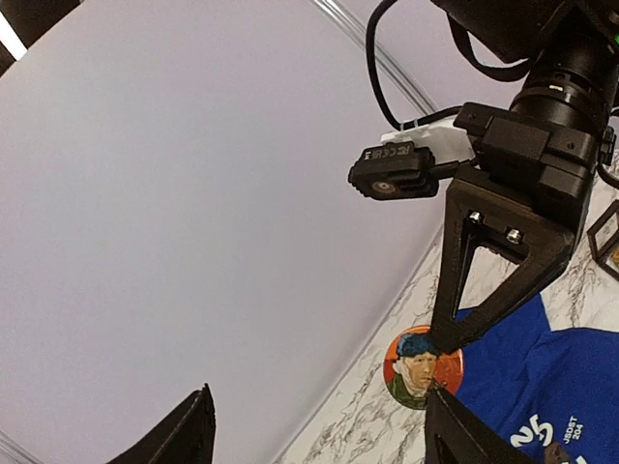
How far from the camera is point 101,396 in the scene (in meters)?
0.476

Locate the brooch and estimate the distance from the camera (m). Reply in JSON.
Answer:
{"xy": [423, 369], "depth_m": 0.147}

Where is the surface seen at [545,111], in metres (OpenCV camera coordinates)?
(0.106, -0.059, 0.117)

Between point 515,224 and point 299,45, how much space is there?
66.7 cm

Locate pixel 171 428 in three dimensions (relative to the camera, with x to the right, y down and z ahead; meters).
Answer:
(-0.037, 0.048, 0.068)

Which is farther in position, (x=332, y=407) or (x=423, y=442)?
(x=332, y=407)

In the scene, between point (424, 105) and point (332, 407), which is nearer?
point (332, 407)

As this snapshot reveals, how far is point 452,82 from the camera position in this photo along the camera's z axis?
0.642 metres

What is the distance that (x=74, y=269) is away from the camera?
1.531 ft

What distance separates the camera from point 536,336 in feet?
1.183

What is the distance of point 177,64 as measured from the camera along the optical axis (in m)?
0.531

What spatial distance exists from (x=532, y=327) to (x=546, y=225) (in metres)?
0.357

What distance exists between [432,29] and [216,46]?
17.61 inches

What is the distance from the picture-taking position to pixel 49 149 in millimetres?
436

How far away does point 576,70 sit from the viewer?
4.40 inches

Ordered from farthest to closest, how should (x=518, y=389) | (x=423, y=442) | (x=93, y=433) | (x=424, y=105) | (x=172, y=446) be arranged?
(x=424, y=105) → (x=93, y=433) → (x=423, y=442) → (x=518, y=389) → (x=172, y=446)

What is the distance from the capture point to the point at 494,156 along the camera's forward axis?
12.0cm

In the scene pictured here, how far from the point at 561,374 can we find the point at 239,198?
1.895 feet
